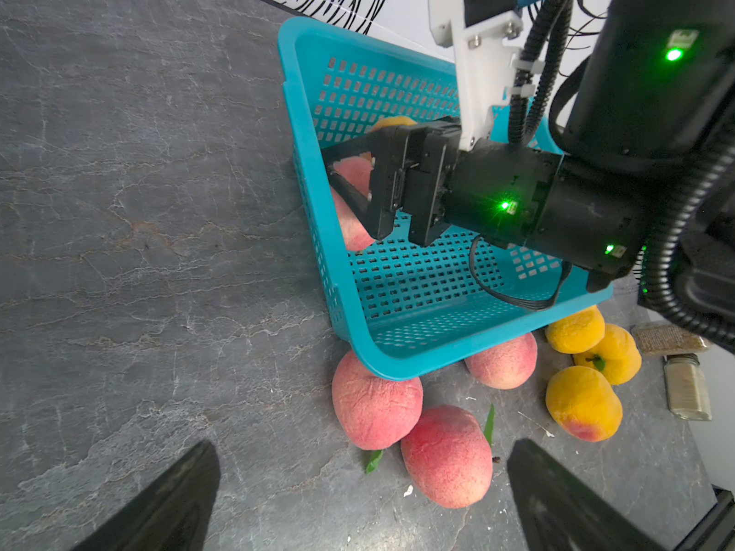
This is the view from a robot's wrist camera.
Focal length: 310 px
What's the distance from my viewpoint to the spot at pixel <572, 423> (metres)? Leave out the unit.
0.364
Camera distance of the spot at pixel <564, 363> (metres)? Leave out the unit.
0.447
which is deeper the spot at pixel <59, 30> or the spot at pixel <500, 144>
spot at pixel <59, 30>
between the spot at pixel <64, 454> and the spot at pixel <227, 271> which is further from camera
spot at pixel <227, 271>
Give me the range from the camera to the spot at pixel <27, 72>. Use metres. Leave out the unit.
0.231
